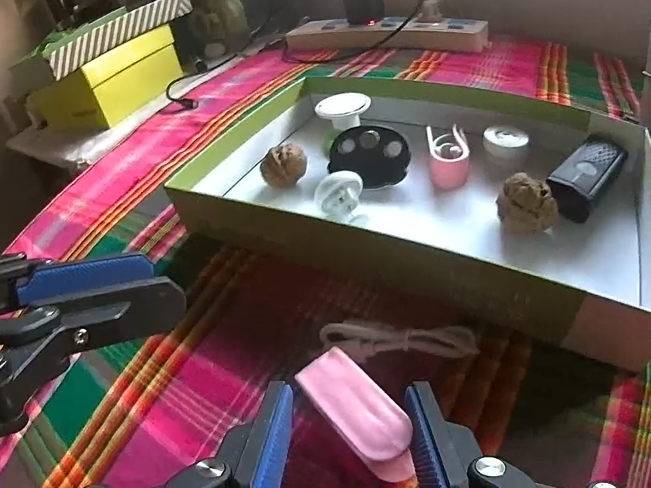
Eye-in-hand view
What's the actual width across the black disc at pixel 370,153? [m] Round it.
0.05 metres
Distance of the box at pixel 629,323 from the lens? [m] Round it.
About 0.11 metres from the camera.
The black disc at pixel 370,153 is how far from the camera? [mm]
The camera is 205 millimetres from the black disc at pixel 370,153.
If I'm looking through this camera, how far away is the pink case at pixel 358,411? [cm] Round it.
It's 11 centimetres away.
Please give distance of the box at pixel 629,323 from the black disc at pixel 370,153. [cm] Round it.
It's about 15 centimetres.
